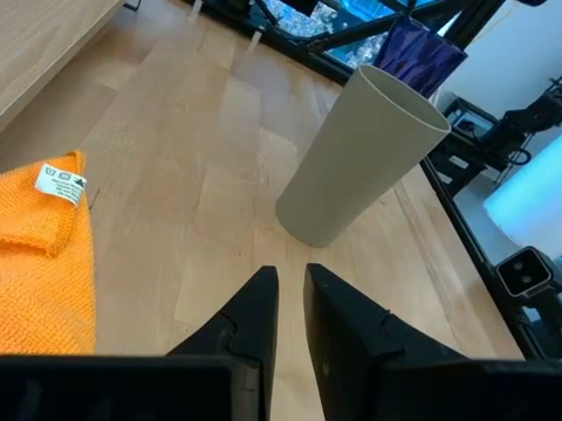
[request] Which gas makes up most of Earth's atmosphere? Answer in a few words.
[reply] Nitrogen
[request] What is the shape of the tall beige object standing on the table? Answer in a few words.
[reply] A tapered cylinder, wider at the top
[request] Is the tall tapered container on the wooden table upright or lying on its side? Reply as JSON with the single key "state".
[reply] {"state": "upright"}
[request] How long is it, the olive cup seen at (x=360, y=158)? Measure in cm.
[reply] It comes to about 14.6 centimeters.
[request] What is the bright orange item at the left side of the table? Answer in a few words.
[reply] A cloth with a white tag
